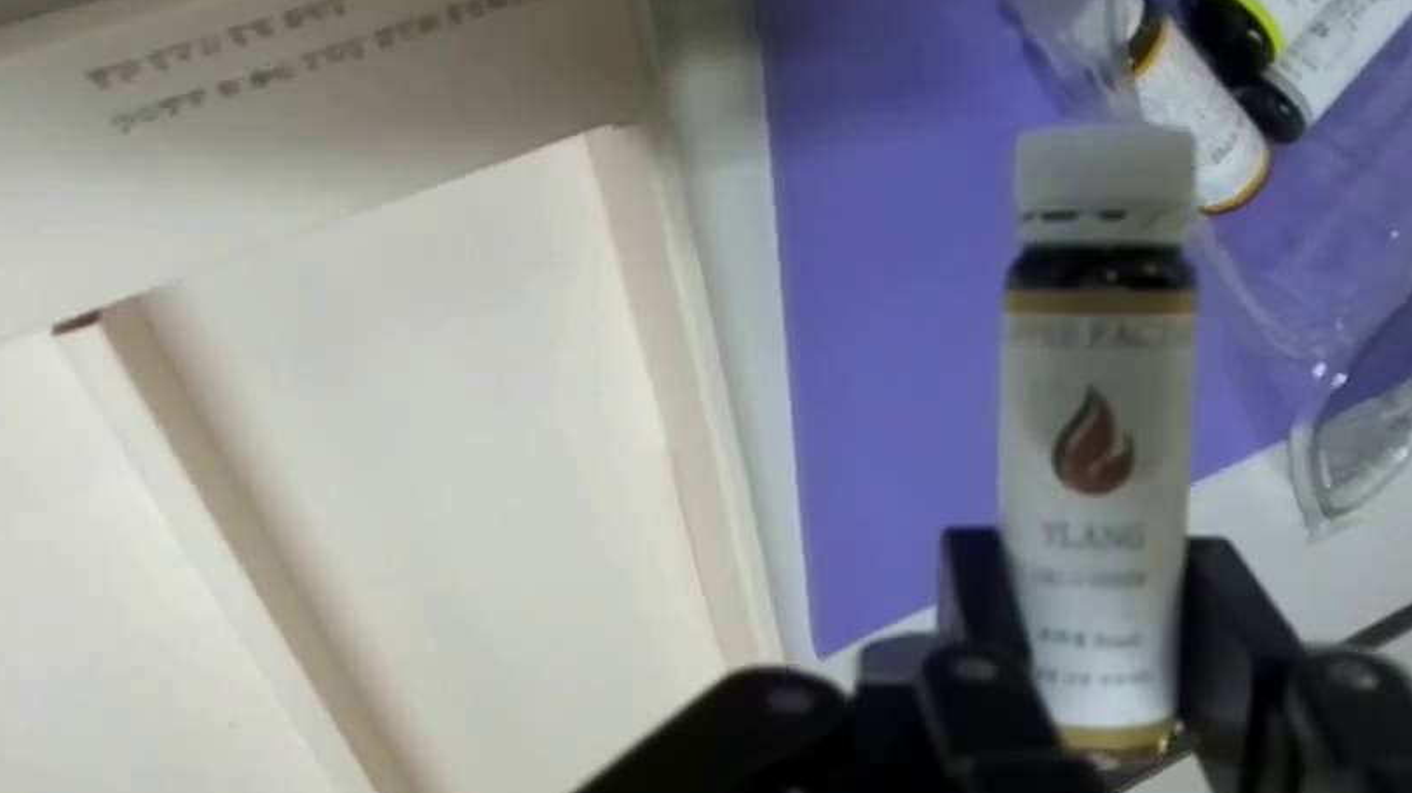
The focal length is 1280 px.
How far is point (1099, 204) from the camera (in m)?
0.154
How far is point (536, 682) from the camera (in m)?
0.297
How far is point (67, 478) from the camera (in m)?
0.217
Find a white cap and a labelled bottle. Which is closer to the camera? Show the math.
White cap: pixel (1107, 176), depth ~ 15.4 cm
Labelled bottle: pixel (1262, 2), depth ~ 28.0 cm
Comparison: 15.4 < 28.0
Closer to the camera: white cap
